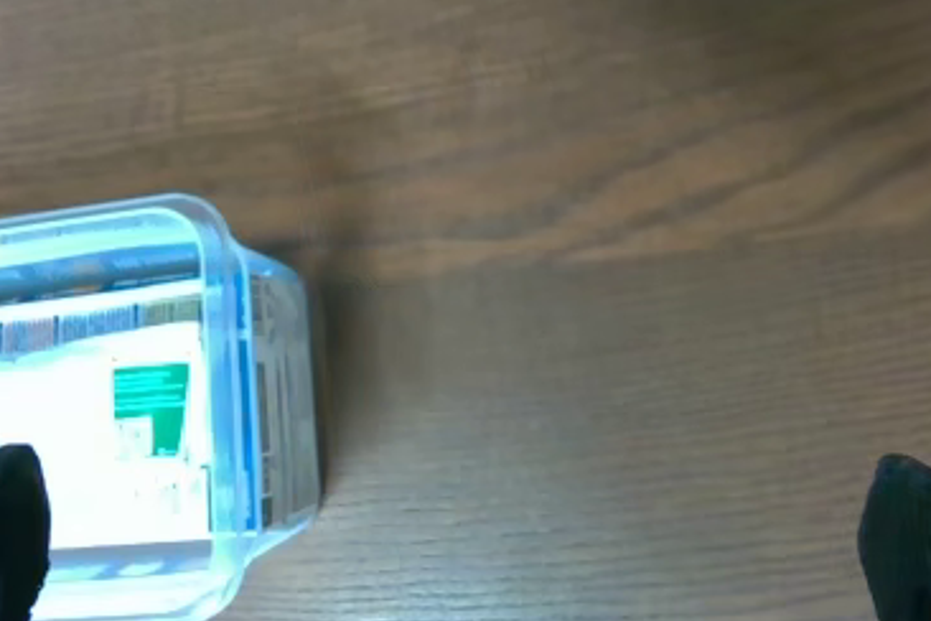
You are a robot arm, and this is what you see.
<question>Should the TCP slide left or right to align with the container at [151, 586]?</question>
<answer>My answer: left.</answer>
<question>In the direction the gripper is pointing, how far off is the container (cm)? A rough figure will do.</question>
<answer>13 cm forward.</answer>
<question>I want to point straight at the container. In my camera view, up or down?</question>
<answer>Head down to aim at the container.</answer>
